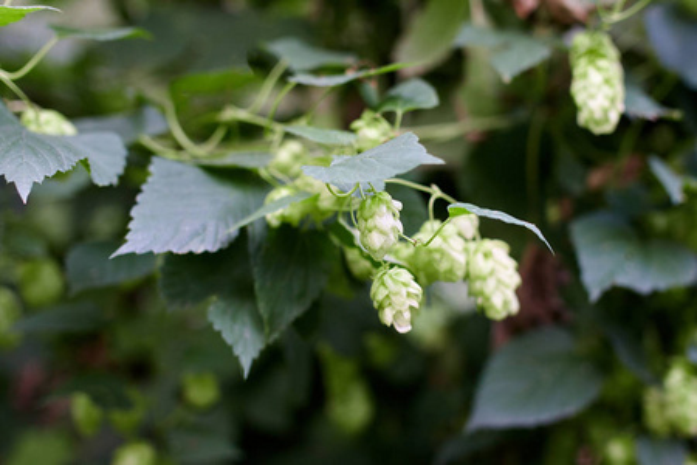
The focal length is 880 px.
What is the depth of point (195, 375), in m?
0.48
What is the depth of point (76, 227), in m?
0.57
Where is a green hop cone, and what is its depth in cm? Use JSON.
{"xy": [597, 81], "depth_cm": 34.4}
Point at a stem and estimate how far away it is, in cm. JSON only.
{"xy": [268, 86], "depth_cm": 41.8}
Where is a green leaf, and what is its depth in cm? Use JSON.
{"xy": [189, 208], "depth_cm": 32.4}
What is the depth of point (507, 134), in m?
0.45
